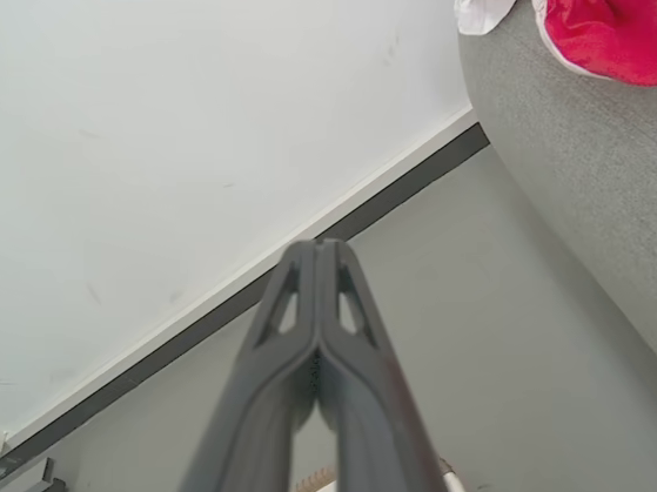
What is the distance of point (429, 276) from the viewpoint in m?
0.742

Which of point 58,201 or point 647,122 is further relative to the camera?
point 58,201

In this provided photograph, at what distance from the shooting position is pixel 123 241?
82.6 centimetres

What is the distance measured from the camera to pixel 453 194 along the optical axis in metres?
0.804

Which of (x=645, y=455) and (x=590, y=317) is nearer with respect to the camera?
(x=645, y=455)

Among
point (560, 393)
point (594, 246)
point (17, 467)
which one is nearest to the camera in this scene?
point (594, 246)

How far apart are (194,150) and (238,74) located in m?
0.120

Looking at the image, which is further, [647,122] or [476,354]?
[476,354]

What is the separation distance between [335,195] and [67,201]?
0.367 meters

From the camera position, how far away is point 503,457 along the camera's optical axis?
548mm

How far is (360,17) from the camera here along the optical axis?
678mm

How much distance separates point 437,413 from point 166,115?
0.479 m

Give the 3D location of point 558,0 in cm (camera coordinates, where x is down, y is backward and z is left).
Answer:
(-11.0, -25.2, -10.3)

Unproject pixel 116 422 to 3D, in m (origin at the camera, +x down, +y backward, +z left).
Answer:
(0.297, -0.985, 0.359)

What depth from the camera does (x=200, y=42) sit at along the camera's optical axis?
2.198ft

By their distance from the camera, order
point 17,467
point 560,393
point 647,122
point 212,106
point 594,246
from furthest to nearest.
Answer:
1. point 17,467
2. point 212,106
3. point 560,393
4. point 594,246
5. point 647,122

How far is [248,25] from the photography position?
0.665 meters

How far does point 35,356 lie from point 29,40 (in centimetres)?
52.9

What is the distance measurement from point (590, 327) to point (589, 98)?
0.343 metres

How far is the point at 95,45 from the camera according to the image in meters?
0.655

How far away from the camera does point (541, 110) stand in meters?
0.331

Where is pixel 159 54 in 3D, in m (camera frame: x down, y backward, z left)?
(-0.227, -0.672, 0.201)

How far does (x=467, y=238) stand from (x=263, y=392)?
68.9cm
